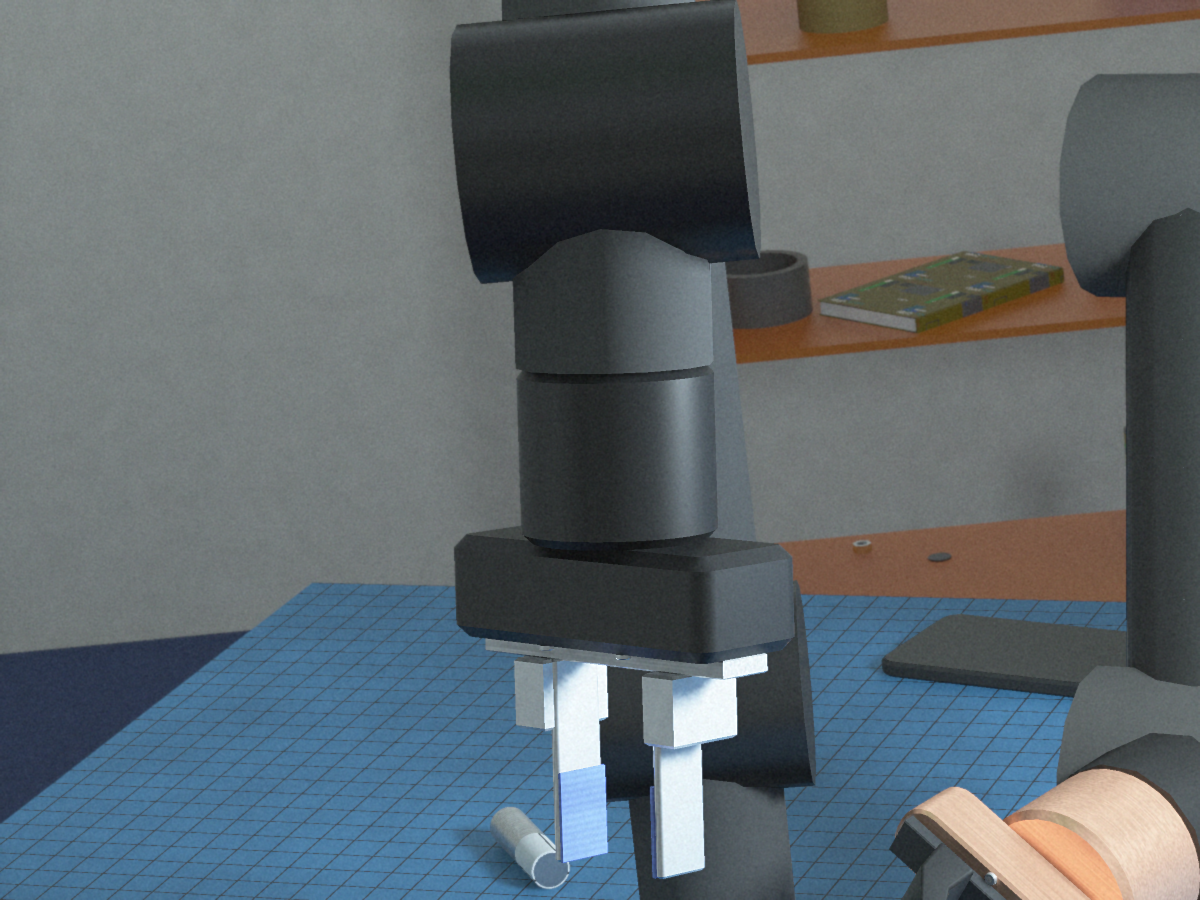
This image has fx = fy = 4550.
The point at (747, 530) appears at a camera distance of 1.75 m.
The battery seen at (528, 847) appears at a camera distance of 2.08 m.
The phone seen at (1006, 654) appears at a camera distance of 2.29 m.
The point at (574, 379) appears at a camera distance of 1.40 m.
